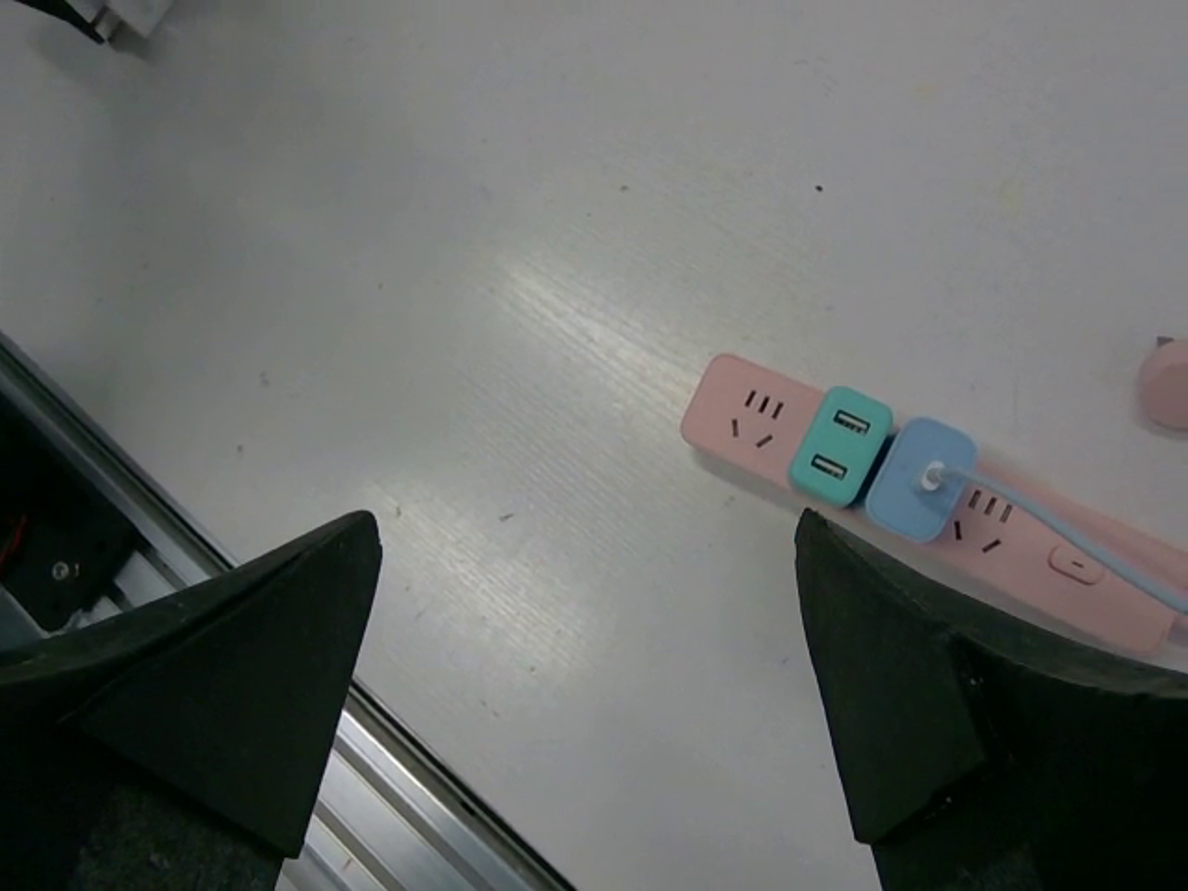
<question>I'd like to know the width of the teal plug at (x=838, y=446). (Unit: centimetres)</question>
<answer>2.6 centimeters.</answer>
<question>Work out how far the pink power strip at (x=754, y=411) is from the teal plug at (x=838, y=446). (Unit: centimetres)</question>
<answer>5.9 centimeters.</answer>
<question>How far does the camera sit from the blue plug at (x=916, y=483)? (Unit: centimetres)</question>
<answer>25.5 centimeters.</answer>
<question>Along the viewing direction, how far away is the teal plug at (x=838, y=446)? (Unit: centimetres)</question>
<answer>26.3 centimeters.</answer>
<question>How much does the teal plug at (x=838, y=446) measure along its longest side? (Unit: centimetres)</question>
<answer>4.0 centimeters.</answer>
